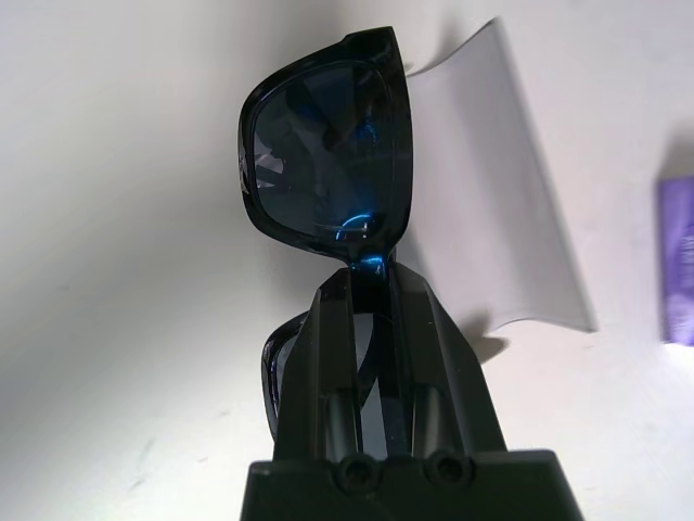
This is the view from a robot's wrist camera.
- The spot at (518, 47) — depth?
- 10.5 inches.
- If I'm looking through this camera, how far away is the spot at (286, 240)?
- 5.3 inches.
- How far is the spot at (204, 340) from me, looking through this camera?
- 7.5 inches.
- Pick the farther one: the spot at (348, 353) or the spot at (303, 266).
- The spot at (303, 266).
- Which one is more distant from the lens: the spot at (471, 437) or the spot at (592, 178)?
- The spot at (592, 178).
